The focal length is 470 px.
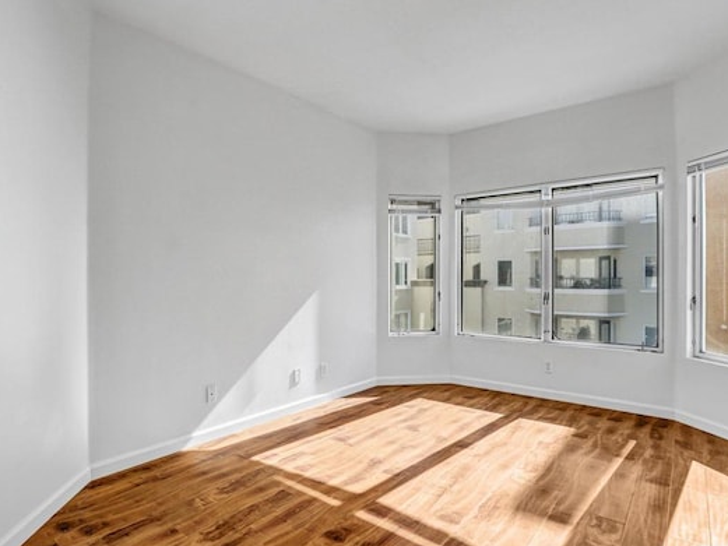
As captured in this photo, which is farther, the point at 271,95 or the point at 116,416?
the point at 271,95

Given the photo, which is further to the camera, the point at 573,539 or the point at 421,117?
the point at 421,117

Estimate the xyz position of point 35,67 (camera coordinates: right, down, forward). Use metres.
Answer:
(-1.64, -1.03, 2.28)

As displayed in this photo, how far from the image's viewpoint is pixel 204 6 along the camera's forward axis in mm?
2818

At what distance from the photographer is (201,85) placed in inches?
136

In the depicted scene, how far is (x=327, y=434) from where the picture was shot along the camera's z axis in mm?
3688

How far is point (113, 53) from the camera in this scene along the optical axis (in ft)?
9.56

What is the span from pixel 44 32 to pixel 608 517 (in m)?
3.84

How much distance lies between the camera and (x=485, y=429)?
388 cm

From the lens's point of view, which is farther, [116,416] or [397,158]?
[397,158]

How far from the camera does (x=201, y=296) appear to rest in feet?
11.3

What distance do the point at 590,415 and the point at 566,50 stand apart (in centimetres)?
308

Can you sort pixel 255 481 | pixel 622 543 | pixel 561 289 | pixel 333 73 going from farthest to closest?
pixel 561 289 → pixel 333 73 → pixel 255 481 → pixel 622 543

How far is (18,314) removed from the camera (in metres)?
2.14

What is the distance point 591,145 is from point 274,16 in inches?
128

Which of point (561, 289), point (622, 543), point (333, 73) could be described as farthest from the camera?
point (561, 289)

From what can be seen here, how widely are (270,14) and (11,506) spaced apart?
118 inches

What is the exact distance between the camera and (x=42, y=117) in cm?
233

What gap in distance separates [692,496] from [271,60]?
3962 mm

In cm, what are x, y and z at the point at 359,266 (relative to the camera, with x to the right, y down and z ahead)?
(-5, -8, 516)

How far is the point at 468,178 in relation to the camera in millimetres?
5409

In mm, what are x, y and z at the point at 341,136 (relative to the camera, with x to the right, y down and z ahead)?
(-241, -1442, 4945)

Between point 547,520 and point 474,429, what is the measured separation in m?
1.43
